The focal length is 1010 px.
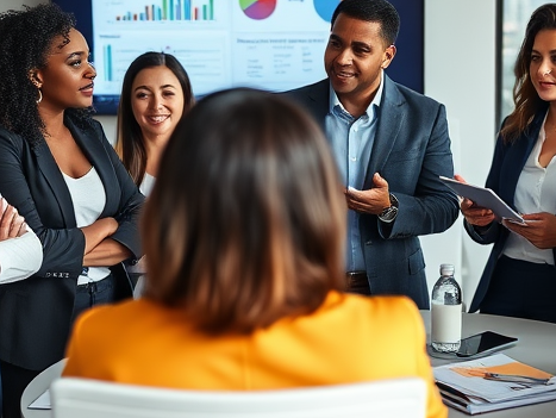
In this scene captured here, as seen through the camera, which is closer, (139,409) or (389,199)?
(139,409)

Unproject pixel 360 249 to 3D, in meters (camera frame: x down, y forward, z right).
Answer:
(0.13, 3.27, 0.27)

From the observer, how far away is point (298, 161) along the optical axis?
50.1 inches

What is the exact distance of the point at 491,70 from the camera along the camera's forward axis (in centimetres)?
543

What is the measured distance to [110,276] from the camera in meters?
3.01

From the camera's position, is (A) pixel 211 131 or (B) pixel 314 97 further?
(B) pixel 314 97

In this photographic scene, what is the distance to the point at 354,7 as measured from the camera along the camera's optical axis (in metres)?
3.31

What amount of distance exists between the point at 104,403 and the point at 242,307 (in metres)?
0.20

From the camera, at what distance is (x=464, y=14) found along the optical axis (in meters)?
5.42

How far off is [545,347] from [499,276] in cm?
81

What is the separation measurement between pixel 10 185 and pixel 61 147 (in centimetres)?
26

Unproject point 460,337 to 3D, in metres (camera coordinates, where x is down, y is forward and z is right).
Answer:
(0.30, 2.34, 0.42)

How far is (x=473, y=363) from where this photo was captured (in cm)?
217

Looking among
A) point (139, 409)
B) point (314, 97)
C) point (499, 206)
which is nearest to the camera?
point (139, 409)

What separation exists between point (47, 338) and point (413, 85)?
3129mm

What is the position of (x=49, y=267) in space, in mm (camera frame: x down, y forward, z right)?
(153, 2690, -600)

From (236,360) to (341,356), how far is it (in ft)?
0.45

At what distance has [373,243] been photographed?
3211 mm

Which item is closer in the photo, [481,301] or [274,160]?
[274,160]

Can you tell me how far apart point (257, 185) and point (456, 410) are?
0.84 m

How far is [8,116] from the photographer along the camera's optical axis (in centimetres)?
289

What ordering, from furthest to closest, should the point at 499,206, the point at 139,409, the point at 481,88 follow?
1. the point at 481,88
2. the point at 499,206
3. the point at 139,409

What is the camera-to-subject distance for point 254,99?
1319 mm
